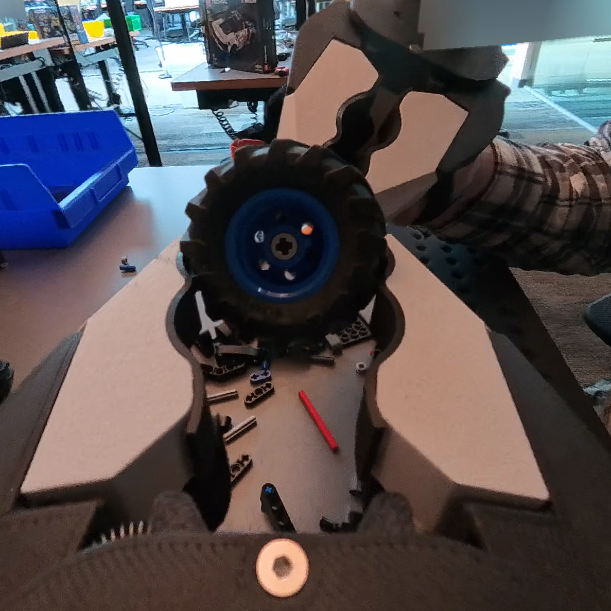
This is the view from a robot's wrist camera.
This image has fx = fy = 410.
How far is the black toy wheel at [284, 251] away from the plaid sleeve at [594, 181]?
roughly 0.330 m

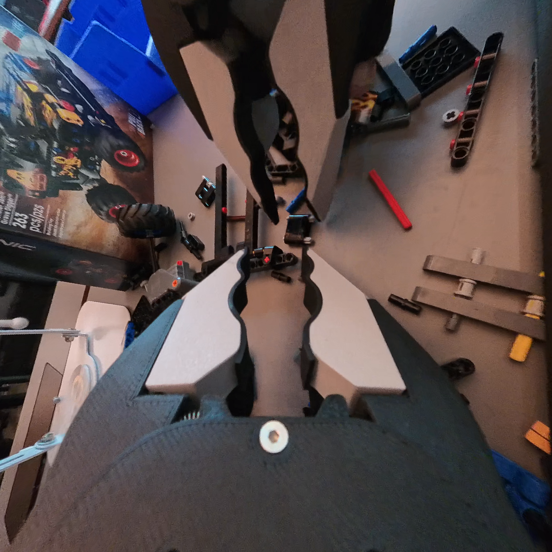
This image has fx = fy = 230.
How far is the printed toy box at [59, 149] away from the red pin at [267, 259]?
roughly 0.249 m

